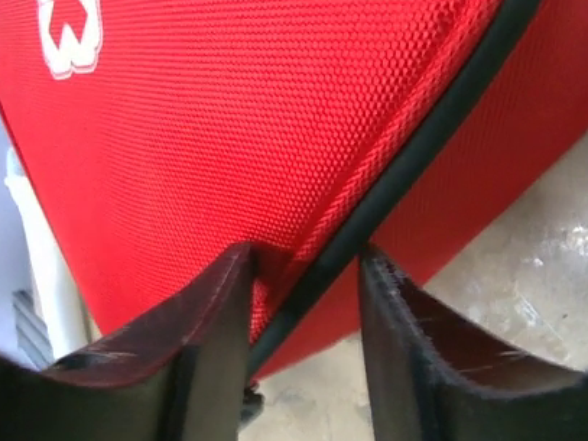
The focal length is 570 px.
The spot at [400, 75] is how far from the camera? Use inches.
Maybe 3.9 inches.
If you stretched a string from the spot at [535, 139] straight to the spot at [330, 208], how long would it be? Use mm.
About 60 millimeters, straight-line.
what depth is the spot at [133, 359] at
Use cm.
7.6 centimeters from the camera.
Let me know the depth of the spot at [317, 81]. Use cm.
Roughly 11.2 centimeters.
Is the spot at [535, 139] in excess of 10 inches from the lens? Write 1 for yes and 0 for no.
0
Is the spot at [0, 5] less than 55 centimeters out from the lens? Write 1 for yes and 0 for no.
1
